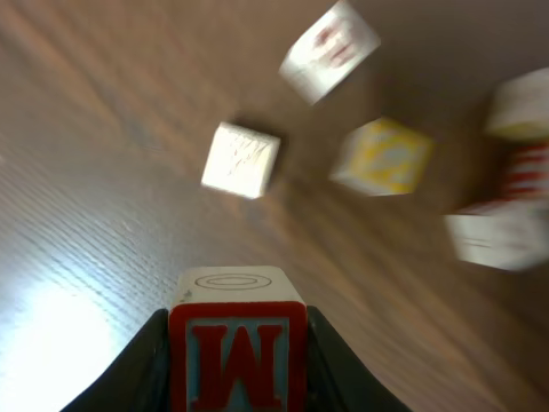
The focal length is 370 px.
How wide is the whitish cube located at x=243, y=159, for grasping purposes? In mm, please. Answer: 30 mm, roughly.
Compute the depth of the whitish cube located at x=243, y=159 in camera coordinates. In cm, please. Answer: Roughly 17 cm from the viewpoint.
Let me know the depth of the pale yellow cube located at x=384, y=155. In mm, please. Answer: I'd say 178 mm.
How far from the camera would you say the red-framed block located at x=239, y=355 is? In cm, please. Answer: It's 8 cm away.
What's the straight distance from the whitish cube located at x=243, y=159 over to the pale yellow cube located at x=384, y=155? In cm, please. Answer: I get 7 cm.
